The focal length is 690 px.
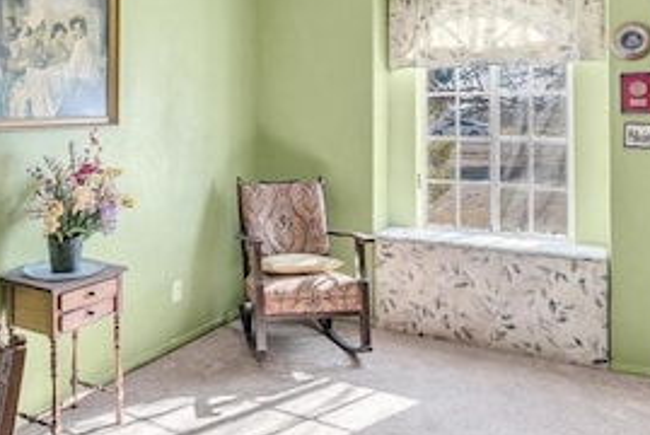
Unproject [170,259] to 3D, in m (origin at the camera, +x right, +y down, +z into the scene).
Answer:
(-0.90, 0.23, 3.92)

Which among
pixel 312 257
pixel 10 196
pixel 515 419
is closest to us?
pixel 10 196

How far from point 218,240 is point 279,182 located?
539 mm

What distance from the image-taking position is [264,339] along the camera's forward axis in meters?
3.94

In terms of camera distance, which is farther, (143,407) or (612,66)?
(612,66)

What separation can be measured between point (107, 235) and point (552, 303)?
96.5 inches

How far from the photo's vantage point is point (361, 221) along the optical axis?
4600mm

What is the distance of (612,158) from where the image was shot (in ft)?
13.1

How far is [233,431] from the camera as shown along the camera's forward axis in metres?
3.11

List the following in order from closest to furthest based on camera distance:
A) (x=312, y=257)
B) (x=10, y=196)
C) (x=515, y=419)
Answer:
(x=10, y=196) < (x=515, y=419) < (x=312, y=257)

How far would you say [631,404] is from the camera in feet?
11.9

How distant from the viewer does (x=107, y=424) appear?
308 cm

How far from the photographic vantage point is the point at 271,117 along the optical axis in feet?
15.5

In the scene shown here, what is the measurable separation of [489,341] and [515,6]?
6.44 ft

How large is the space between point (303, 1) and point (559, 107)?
5.63 ft

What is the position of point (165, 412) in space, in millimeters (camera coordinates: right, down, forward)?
(-748, 869, 3246)

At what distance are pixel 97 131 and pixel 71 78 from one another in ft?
1.10

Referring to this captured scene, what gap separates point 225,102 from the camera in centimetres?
436

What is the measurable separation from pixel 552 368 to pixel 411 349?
722 mm

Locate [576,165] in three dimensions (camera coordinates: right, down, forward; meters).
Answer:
(1.43, -0.34, 4.33)

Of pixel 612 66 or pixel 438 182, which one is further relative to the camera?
pixel 438 182

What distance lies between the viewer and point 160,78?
369 cm
